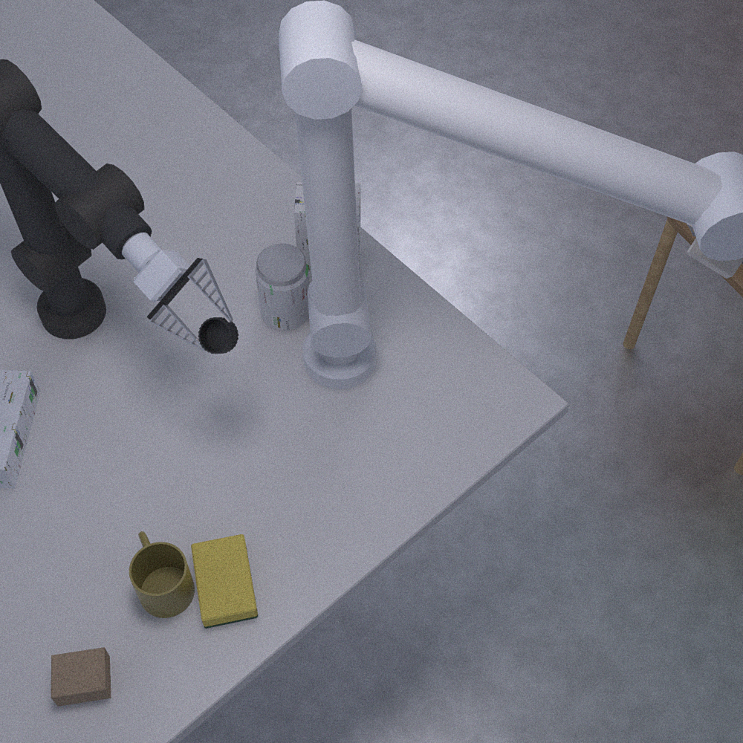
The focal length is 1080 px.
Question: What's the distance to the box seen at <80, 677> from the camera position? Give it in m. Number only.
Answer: 1.36

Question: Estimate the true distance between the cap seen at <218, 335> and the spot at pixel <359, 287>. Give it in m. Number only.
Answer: 0.28

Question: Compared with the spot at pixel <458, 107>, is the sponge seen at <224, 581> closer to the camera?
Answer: No

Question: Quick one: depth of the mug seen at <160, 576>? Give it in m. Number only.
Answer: 1.47

